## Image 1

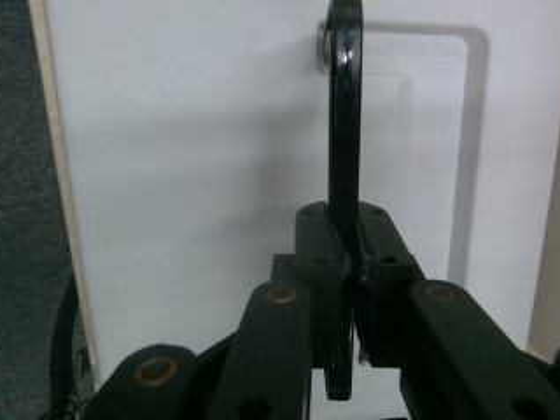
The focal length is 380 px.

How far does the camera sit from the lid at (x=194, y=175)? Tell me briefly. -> The lid at (x=194, y=175) lies at roughly 7.2 in from the camera.
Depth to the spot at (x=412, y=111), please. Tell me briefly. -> In camera coordinates, the spot at (x=412, y=111) has a depth of 7.2 in.
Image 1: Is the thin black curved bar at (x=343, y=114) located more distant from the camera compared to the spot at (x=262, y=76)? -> no
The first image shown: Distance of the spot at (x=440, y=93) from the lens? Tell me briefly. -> The spot at (x=440, y=93) lies at roughly 7.1 in from the camera.
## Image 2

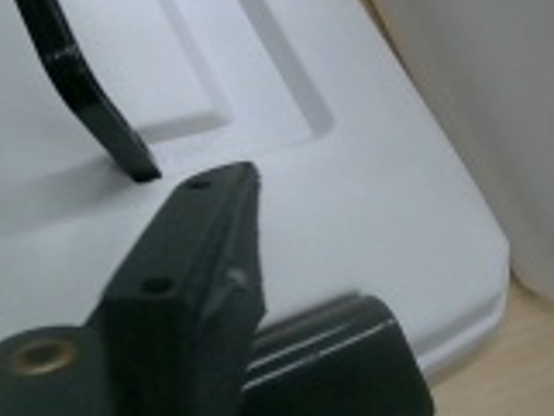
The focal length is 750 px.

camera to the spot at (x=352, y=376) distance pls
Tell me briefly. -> The z-distance from the camera to the spot at (x=352, y=376) is 6.3 in.
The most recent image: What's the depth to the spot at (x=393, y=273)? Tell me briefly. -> The depth of the spot at (x=393, y=273) is 7.4 in.
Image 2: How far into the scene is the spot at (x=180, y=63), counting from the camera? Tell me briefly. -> The camera sees the spot at (x=180, y=63) at a depth of 8.2 in.
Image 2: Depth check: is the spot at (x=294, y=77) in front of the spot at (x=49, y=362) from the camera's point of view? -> no
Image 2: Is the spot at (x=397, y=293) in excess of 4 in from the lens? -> yes
